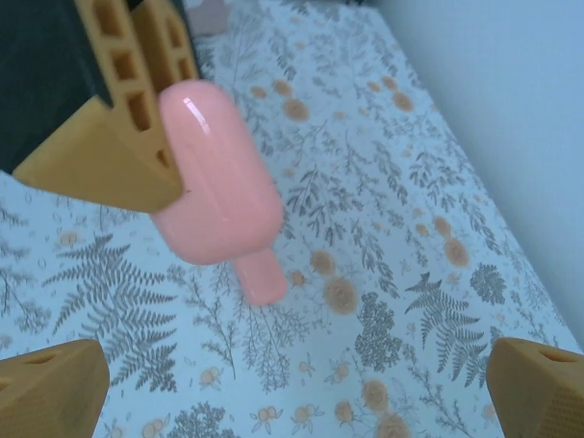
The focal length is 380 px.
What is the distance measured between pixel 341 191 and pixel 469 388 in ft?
0.902

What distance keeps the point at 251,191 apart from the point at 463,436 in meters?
0.413

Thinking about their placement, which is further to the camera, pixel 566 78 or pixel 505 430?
pixel 566 78

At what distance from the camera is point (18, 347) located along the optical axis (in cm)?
30.0

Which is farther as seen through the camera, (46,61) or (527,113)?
(527,113)

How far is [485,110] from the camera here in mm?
617

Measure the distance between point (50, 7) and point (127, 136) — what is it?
30 millimetres

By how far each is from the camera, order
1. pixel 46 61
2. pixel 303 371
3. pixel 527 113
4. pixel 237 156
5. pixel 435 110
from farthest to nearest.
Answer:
1. pixel 435 110
2. pixel 527 113
3. pixel 303 371
4. pixel 237 156
5. pixel 46 61

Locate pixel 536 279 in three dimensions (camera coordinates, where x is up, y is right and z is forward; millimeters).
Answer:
(-88, 355, 542)

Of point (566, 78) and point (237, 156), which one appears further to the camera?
point (566, 78)

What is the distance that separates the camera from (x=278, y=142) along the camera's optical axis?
0.488 meters

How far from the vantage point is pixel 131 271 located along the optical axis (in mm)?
355

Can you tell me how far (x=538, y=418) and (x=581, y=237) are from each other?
0.573 m

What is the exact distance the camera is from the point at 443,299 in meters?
0.467

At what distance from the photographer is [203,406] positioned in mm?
326

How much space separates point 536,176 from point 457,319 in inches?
10.61

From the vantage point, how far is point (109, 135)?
0.092 metres

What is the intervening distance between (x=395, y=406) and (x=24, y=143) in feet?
1.311

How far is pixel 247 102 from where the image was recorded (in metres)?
0.502

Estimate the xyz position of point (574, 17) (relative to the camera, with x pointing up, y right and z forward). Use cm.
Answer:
(26.2, 36.8, 48.7)

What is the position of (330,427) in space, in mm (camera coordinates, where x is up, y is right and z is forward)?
(-197, 36, 354)

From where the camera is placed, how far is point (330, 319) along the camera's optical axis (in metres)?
0.404

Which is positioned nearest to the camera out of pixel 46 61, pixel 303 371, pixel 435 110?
pixel 46 61
